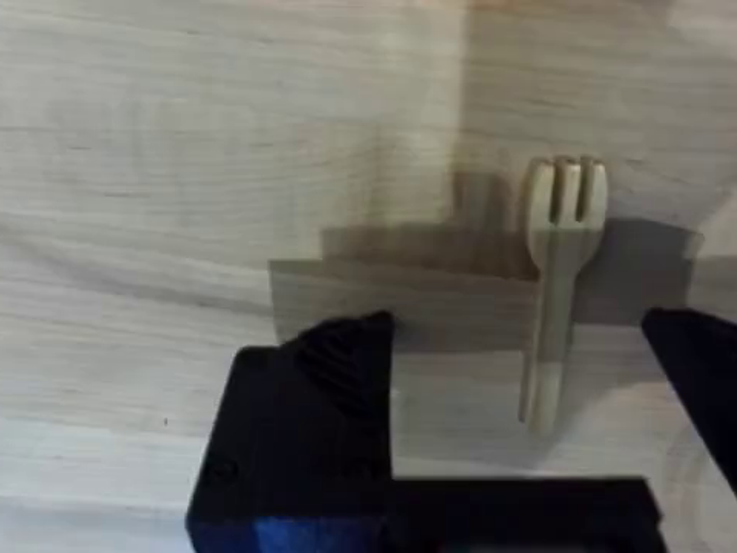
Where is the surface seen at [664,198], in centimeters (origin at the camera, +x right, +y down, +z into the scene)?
(9.9, -2.6, 18.3)

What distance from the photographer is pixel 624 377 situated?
0.715 ft

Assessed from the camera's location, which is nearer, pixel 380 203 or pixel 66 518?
pixel 380 203

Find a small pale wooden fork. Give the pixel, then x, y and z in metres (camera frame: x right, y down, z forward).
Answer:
(558, 292), at (0.068, 0.006, 0.197)

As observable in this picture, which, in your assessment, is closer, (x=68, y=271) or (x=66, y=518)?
(x=68, y=271)

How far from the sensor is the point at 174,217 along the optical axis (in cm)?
18.7

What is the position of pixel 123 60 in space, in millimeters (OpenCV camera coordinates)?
(-70, -62, 164)

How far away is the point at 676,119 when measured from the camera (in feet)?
0.56

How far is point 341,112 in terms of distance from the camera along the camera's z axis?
171mm

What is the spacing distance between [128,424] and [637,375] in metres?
0.20

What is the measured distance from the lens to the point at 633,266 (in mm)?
195

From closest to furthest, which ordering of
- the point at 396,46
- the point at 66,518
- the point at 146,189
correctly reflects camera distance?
the point at 396,46
the point at 146,189
the point at 66,518

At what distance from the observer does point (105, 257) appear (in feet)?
0.64

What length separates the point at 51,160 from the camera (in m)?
0.18

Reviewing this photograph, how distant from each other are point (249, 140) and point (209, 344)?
8.0 centimetres

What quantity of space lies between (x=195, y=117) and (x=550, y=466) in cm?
19.8

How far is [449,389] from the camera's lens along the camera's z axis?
0.725ft

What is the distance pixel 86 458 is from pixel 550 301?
0.652 feet
